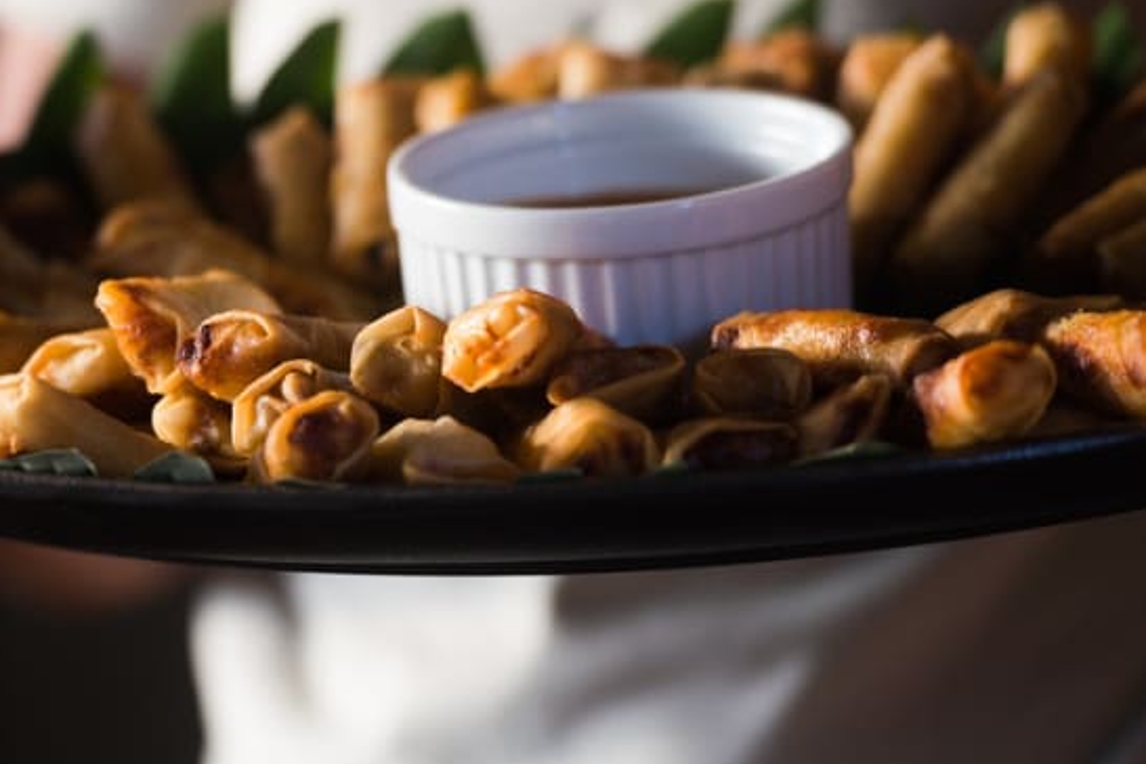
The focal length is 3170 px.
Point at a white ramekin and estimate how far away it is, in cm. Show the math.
Pixel: (630, 244)
Edges: (391, 215), (844, 206)
Apparent span = sqrt((844 - 391)^2 + (215 - 206)^2) = 453 px
Real span: about 8.9 cm
Distance from the camera = focal length * real span / apparent span = 3170 * 8.9 / 453 = 62.3 cm
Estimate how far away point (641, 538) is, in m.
0.54
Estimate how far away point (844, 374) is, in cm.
56.6
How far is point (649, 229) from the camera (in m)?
0.61
